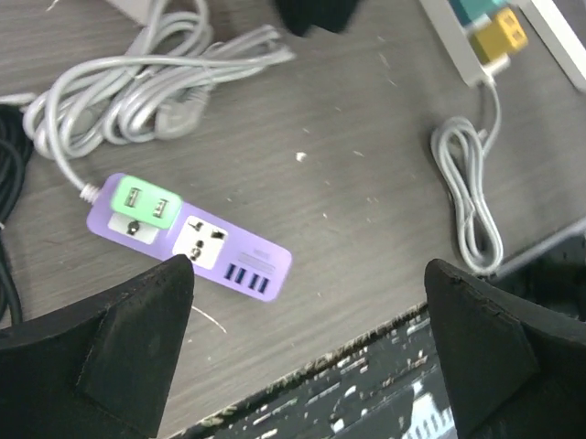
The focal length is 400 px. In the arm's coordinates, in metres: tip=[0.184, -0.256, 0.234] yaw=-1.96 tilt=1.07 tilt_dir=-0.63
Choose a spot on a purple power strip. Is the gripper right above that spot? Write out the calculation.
Purple power strip: at (242, 261)
Where the gripper would land: (220, 275)
Error right in the image ~ 0.017 m
Error up in the image ~ 0.012 m
Image right, in the arm's axes = (cos(yaw), sin(yaw)) = (cos(-1.96), sin(-1.96)) = (-0.379, -0.925)
Image up, in the arm's axes = (-sin(yaw), cos(yaw)) = (0.925, -0.379)
Move = error right * image right + error up * image up = 0.017 * (-0.379, -0.925) + 0.012 * (0.925, -0.379) = (0.005, -0.020) m
Target = tip + move = (0.184, -0.256) + (0.005, -0.020) = (0.189, -0.276) m
Distance to move = sqrt(0.005**2 + (-0.020)**2) = 0.021 m
Lined up (within 0.02 m)? 0.021 >= 0.02, so no
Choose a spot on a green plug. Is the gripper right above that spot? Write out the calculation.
Green plug: at (147, 203)
Where the gripper would land: (220, 275)
Error right in the image ~ -0.058 m
Error up in the image ~ 0.046 m
Image right, in the arm's axes = (cos(yaw), sin(yaw)) = (cos(-1.96), sin(-1.96)) = (-0.379, -0.925)
Image up, in the arm's axes = (-sin(yaw), cos(yaw)) = (0.925, -0.379)
Move = error right * image right + error up * image up = -0.058 * (-0.379, -0.925) + 0.046 * (0.925, -0.379) = (0.065, 0.036) m
Target = tip + move = (0.184, -0.256) + (0.065, 0.036) = (0.249, -0.220) m
Distance to move = sqrt(0.065**2 + 0.036**2) = 0.074 m
Lined up (within 0.02 m)? 0.074 >= 0.02, so no
